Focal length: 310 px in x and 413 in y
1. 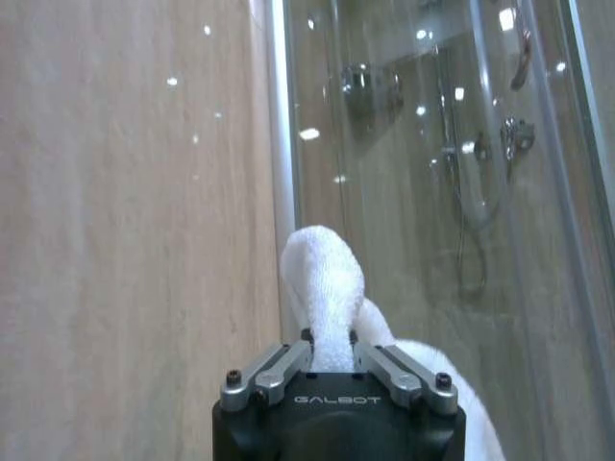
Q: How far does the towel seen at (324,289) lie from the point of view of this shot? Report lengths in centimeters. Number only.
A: 21.4
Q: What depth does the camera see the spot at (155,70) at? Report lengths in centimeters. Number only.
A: 36.9
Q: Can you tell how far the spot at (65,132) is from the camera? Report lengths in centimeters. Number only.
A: 26.9
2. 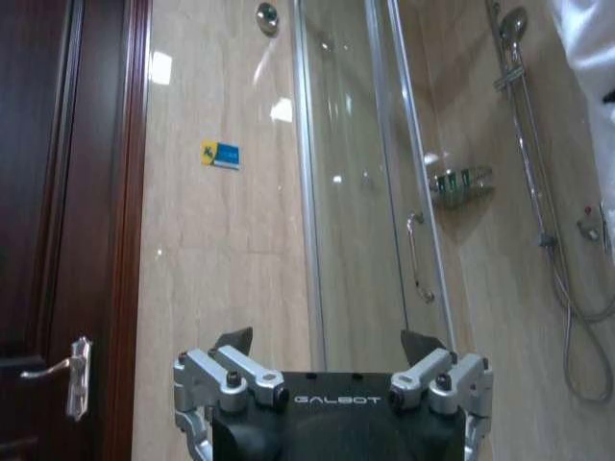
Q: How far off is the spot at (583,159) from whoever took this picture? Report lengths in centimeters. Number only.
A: 111.8
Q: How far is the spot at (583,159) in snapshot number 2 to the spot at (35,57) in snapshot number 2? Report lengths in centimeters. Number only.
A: 178.7
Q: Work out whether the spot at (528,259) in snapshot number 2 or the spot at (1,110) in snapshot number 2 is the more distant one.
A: spot at (528,259) in snapshot number 2
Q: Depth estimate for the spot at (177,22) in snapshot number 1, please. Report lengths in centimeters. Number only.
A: 41.3
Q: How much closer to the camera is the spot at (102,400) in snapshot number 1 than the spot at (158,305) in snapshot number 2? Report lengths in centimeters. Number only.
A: 55.8
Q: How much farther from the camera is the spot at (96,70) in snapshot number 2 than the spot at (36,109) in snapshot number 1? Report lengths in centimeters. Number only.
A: 71.4
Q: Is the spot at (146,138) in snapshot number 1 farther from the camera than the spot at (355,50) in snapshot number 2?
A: Nope.
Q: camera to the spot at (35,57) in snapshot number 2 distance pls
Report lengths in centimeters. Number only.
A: 89.4
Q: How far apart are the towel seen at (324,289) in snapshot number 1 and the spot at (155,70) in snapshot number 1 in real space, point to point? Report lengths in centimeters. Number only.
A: 30.2
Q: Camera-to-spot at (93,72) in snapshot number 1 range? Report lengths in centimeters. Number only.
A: 29.8
